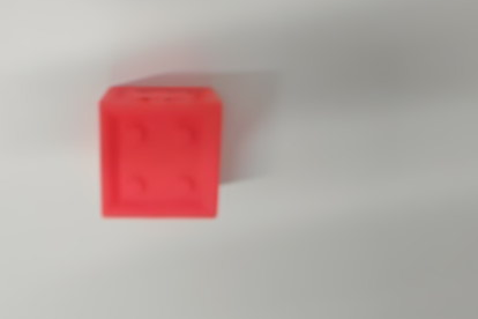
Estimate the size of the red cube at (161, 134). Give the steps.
True span: about 6.3 cm
Endpoints: (161, 88), (161, 216)
Span in the image = 216 - 88 = 128 px
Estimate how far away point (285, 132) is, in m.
0.307
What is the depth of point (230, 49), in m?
0.295
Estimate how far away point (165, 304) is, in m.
0.338
